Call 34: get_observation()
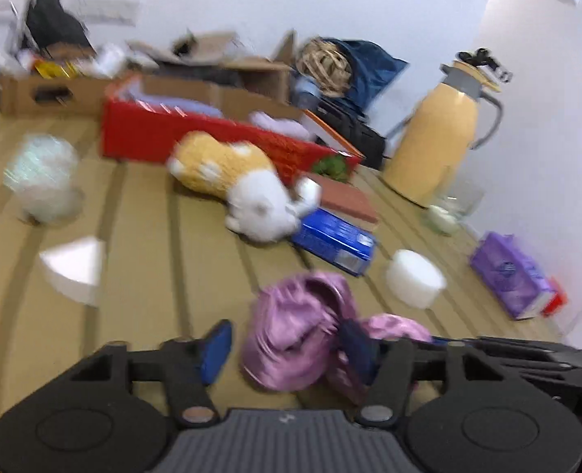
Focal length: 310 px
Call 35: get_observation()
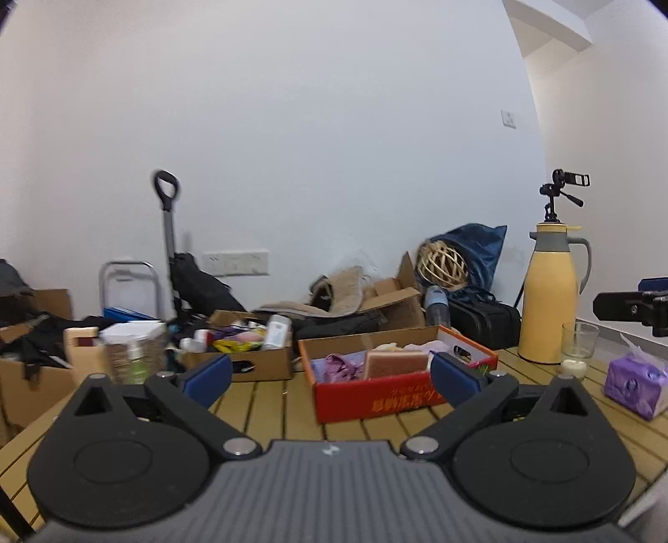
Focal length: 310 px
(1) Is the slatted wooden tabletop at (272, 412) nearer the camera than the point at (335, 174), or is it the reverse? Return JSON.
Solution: {"estimate": "slatted wooden tabletop at (272, 412)"}
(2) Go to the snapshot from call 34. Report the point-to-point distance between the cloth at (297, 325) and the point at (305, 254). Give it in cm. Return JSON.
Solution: {"estimate_cm": 14.3}
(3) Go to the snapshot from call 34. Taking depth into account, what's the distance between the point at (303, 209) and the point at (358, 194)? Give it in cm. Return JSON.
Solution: {"estimate_cm": 12.8}
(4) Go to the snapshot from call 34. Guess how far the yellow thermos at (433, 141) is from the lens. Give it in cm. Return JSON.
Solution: {"estimate_cm": 51.2}
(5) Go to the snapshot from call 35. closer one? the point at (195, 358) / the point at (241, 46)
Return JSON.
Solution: {"estimate": "point at (195, 358)"}
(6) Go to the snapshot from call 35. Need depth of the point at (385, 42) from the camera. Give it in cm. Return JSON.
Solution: {"estimate_cm": 111.7}
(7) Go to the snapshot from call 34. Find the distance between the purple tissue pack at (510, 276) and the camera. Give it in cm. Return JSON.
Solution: {"estimate_cm": 36.1}
